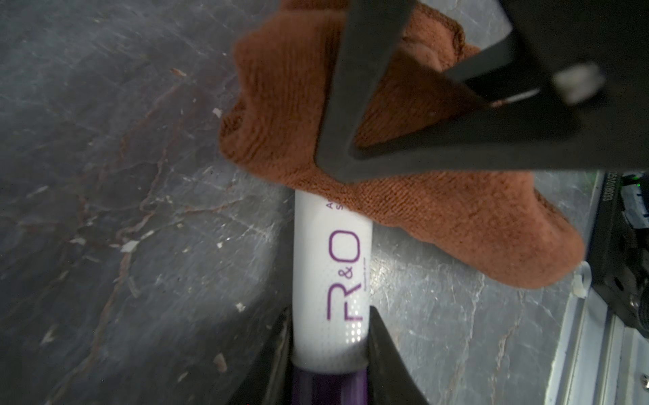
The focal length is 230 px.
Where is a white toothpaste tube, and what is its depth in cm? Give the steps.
Position in the image: (332, 252)
Edges: (293, 281), (367, 283)
Size in pixels = sqrt((367 - 293)**2 + (283 - 281)**2) = 74 px
Actual size ~ 2.7 cm
Distance from the camera = focal length * actual size / size in pixels = 230 * 2.7 / 74 = 8.4 cm
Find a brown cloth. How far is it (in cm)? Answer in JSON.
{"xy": [483, 214], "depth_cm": 7.8}
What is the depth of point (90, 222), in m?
0.085
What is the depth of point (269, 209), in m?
0.107
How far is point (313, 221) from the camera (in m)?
0.087
